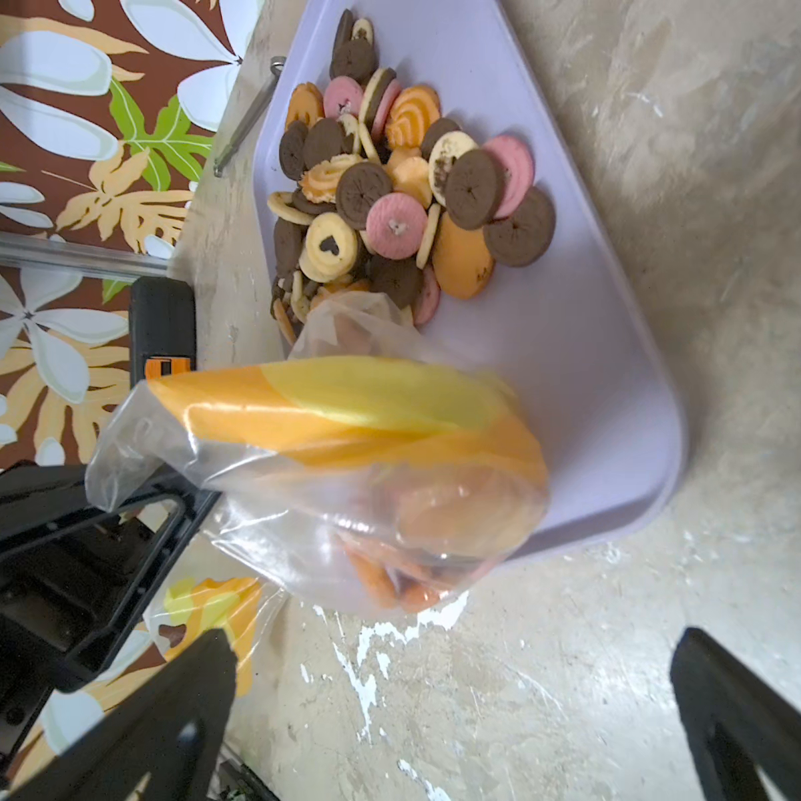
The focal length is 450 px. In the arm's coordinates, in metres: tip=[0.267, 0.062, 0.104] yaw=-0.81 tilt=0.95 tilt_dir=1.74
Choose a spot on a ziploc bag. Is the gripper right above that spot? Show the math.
Ziploc bag: at (367, 454)
Spot straight below the gripper: (659, 558)
Error right in the picture ≈ -0.048 m
Error up in the picture ≈ 0.035 m
Picture right, in the arm's axes = (cos(yaw), sin(yaw)) = (cos(-0.81), sin(-0.81)) = (0.689, -0.724)
Picture up, in the arm's axes = (-sin(yaw), cos(yaw)) = (0.724, 0.689)
Move = error right × picture right + error up × picture up = -0.048 × (0.689, -0.724) + 0.035 × (0.724, 0.689) = (-0.008, 0.059) m
New position = tip + move = (0.267, 0.062) + (-0.008, 0.059) = (0.259, 0.121) m
Distance to move = √((-0.008)² + 0.059²) = 0.060 m
Lined up (within 0.02 m)? 0.060 ≥ 0.02, so no
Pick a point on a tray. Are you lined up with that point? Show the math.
Tray: at (554, 326)
Spot straight below the gripper: (659, 558)
Error right in the picture ≈ -0.040 m
Error up in the picture ≈ 0.080 m
Picture right, in the arm's axes = (cos(yaw), sin(yaw)) = (cos(-0.81), sin(-0.81)) = (0.689, -0.724)
Picture up, in the arm's axes = (-sin(yaw), cos(yaw)) = (0.724, 0.689)
Move = error right × picture right + error up × picture up = -0.040 × (0.689, -0.724) + 0.080 × (0.724, 0.689) = (0.030, 0.084) m
New position = tip + move = (0.267, 0.062) + (0.030, 0.084) = (0.297, 0.146) m
Distance to move = √(0.030² + 0.084²) = 0.089 m
Lined up (within 0.02 m)? 0.089 ≥ 0.02, so no
